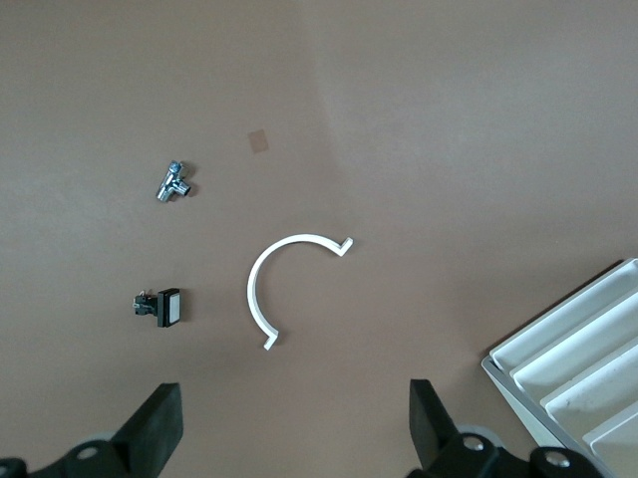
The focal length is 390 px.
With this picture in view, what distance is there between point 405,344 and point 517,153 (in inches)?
12.59

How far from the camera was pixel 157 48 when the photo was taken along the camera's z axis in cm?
53.2

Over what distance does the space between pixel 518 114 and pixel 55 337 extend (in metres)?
0.749

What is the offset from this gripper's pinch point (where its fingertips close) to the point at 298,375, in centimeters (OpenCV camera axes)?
(-2.5, 13.6, 41.3)

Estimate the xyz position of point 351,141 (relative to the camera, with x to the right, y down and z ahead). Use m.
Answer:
(0.041, -0.143, 0.546)

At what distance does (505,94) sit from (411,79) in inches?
5.36

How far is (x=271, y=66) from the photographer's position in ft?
1.757

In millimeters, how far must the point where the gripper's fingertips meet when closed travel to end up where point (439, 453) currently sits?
72

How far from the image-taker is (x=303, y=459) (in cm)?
58.9

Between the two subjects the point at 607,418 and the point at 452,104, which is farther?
the point at 452,104

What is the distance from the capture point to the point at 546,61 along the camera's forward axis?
537mm

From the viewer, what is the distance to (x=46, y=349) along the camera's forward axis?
0.570m

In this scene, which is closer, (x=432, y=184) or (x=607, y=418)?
(x=607, y=418)

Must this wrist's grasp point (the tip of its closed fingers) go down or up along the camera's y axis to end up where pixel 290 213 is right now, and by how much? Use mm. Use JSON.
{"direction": "up", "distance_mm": 105}

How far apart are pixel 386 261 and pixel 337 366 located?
0.174m

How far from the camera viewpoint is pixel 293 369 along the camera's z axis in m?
0.576

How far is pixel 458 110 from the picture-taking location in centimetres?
54.3

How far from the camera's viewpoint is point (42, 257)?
55.8 centimetres

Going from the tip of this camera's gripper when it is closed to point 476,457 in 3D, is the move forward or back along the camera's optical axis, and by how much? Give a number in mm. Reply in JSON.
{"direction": "back", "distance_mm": 67}

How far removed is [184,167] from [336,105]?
23.2cm

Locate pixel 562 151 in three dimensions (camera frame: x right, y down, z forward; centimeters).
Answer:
(34.5, -13.1, 54.9)

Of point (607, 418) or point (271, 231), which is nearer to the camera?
point (607, 418)

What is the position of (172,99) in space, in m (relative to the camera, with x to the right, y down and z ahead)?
(-0.209, -0.203, 0.538)

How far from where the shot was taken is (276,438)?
586 mm

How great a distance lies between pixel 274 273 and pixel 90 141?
321 millimetres
